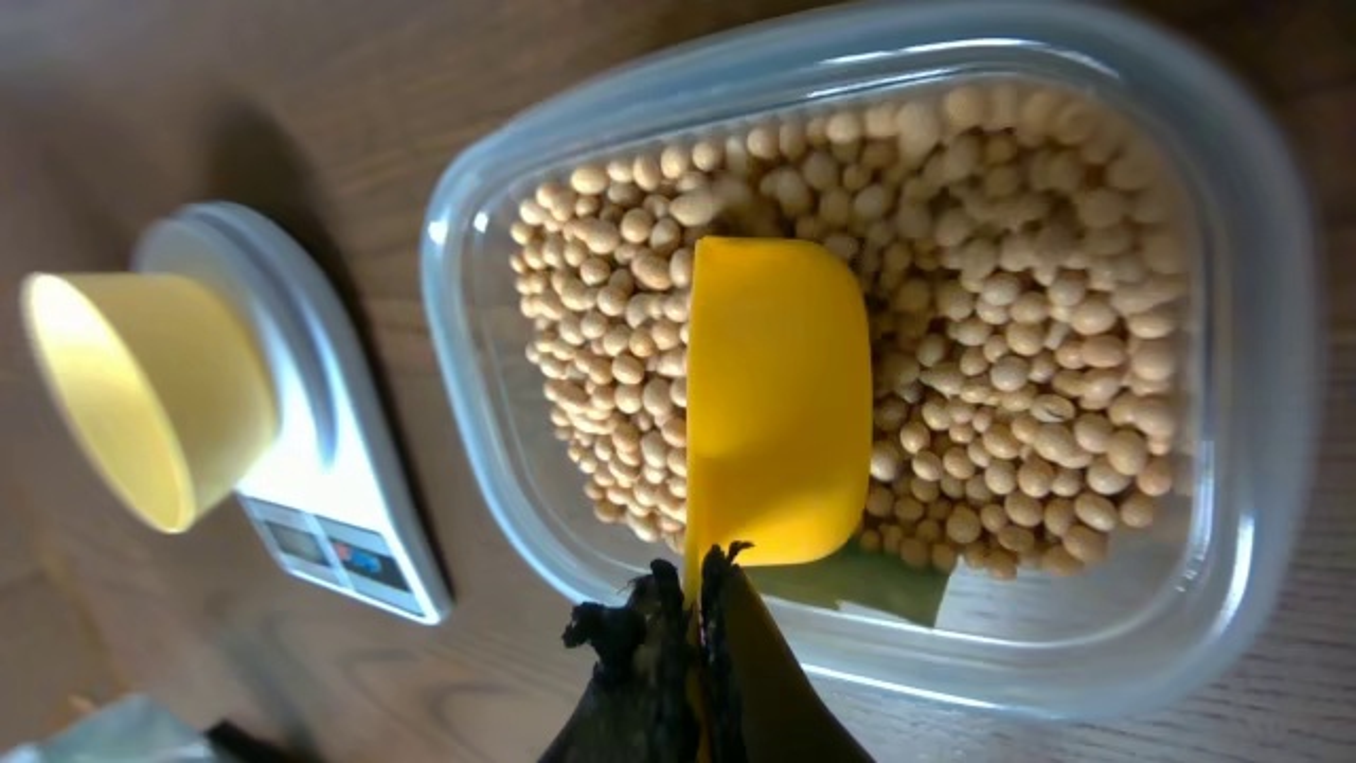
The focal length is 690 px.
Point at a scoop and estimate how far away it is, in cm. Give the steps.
Position in the image: (778, 342)
Opposite edges: (689, 413), (869, 415)
Apparent span = √((869 - 689)² + (415 - 413)²) = 180 px
Real span ≈ 3.2 cm
Distance from the camera = focal length × real span / apparent span = 690 × 3.2 / 180 = 12.3 cm
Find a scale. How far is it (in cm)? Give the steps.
Position in the image: (323, 490)
Opposite edges: (201, 203), (383, 609)
Apparent span = √((383 - 201)² + (609 - 203)²) = 445 px
Real span ≈ 22.2 cm
Distance from the camera = focal length × real span / apparent span = 690 × 22.2 / 445 = 34.4 cm
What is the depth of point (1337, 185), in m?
0.127
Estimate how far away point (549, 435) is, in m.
0.182
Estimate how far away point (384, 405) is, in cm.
32.8
